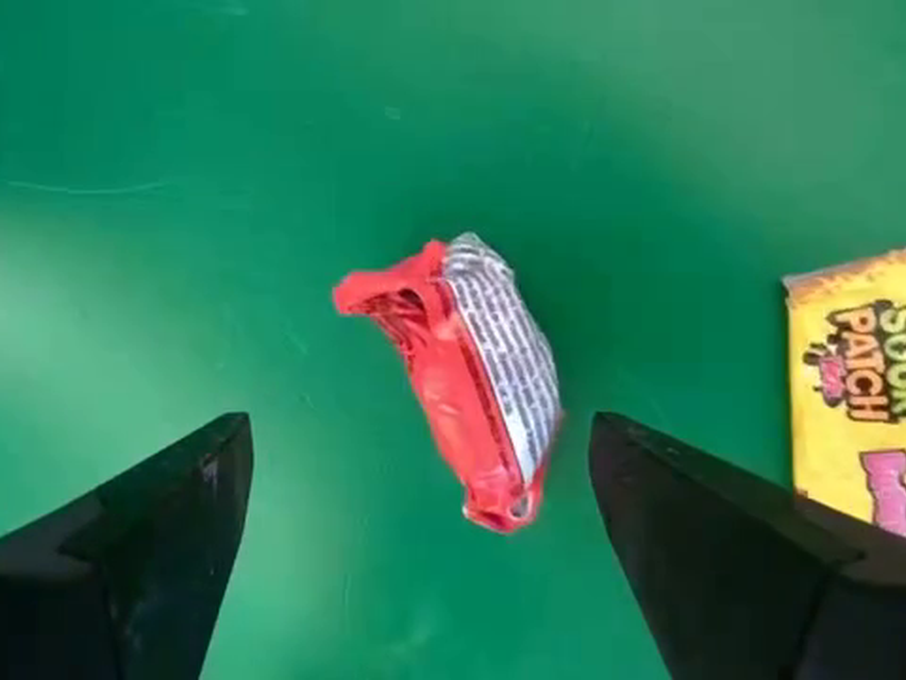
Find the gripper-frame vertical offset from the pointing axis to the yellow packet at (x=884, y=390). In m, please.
0.006 m up.

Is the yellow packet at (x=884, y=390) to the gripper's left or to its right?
Right.

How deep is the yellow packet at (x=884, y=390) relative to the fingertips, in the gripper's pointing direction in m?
About 0.009 m.

